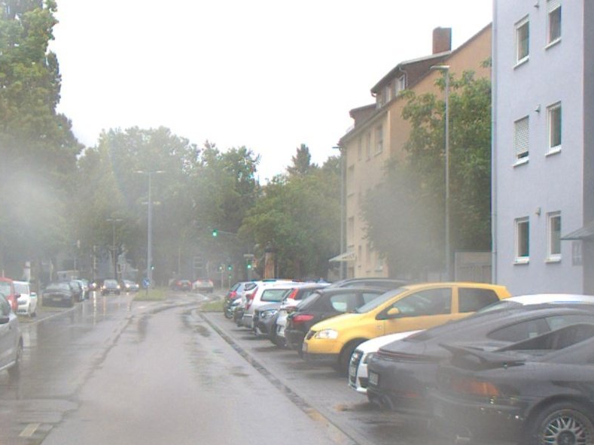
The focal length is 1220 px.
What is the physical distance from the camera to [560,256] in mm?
32470

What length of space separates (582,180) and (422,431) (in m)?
19.7

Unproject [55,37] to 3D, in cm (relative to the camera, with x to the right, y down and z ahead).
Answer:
(-670, -489, 3350)

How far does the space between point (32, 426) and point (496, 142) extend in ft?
91.8

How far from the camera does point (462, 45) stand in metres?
56.4

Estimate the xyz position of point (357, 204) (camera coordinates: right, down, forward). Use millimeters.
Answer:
(3171, -863, 64336)

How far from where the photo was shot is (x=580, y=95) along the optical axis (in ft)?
103

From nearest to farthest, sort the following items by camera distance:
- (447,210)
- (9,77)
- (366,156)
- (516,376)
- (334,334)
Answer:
(516,376)
(334,334)
(9,77)
(447,210)
(366,156)

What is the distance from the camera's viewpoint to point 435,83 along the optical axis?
46.2m

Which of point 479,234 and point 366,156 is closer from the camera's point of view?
point 479,234

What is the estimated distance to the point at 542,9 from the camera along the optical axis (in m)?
34.3

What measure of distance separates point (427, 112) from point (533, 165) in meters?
11.2

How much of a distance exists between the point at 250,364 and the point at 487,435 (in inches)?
514

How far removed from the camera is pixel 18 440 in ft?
36.9

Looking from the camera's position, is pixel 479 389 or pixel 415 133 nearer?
pixel 479 389

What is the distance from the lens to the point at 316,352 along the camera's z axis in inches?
826

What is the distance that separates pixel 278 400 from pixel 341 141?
52680mm

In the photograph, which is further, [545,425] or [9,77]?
[9,77]

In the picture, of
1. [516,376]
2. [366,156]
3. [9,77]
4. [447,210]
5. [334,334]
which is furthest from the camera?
[366,156]

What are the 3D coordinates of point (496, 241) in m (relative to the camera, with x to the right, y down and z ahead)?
(6.16, 0.58, 38.48)

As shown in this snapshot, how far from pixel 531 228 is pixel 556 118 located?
313 centimetres

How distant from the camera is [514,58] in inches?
1454

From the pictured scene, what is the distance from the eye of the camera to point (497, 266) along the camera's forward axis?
126ft
